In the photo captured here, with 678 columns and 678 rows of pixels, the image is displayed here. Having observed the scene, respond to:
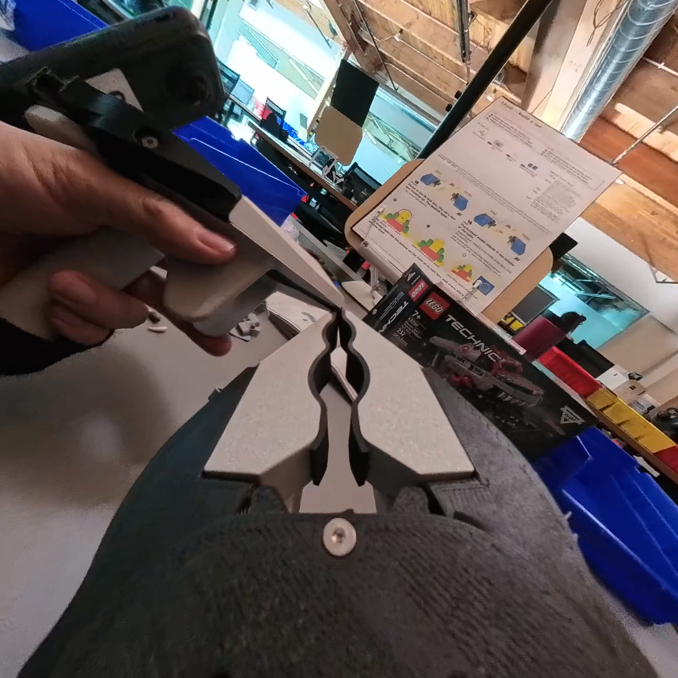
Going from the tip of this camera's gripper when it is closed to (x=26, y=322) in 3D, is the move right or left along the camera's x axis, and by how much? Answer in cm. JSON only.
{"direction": "left", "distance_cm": 13.2}

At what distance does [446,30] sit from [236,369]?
268.38 inches

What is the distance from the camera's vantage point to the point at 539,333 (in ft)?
1.822

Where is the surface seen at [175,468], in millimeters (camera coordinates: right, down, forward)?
(-37, 29, 64)

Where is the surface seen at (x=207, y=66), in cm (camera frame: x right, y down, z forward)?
(-7.5, -15.5, 16.2)

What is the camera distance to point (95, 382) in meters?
0.176

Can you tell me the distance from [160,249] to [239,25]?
7517 millimetres

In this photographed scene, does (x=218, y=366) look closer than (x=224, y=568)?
No

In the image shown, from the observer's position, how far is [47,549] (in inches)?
4.60

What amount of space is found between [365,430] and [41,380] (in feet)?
0.635

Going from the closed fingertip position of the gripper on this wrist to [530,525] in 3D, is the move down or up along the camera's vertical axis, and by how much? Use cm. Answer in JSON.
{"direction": "down", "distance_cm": 5.1}

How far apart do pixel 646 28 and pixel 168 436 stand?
346.4cm

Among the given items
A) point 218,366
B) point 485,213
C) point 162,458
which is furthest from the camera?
point 485,213

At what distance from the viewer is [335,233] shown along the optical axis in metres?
2.447

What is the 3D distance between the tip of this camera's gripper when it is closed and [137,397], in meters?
0.144

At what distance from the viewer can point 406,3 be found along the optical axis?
4.685 metres

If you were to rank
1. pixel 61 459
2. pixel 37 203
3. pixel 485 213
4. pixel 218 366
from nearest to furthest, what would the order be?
pixel 37 203 < pixel 61 459 < pixel 218 366 < pixel 485 213

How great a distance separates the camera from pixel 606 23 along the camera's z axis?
2.276 metres

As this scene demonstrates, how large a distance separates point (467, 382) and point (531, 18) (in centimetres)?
95.6

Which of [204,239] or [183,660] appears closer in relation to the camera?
[183,660]

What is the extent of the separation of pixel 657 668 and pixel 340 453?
40.1cm

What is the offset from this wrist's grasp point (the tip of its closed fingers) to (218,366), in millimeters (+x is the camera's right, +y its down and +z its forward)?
(-103, 38, 91)

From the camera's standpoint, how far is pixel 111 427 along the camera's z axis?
0.162 meters

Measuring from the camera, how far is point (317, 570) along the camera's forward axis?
46mm

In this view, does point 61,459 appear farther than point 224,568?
Yes

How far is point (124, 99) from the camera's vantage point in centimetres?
15.0

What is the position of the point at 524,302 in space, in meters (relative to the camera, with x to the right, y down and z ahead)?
(1.544, -0.304, 2.367)
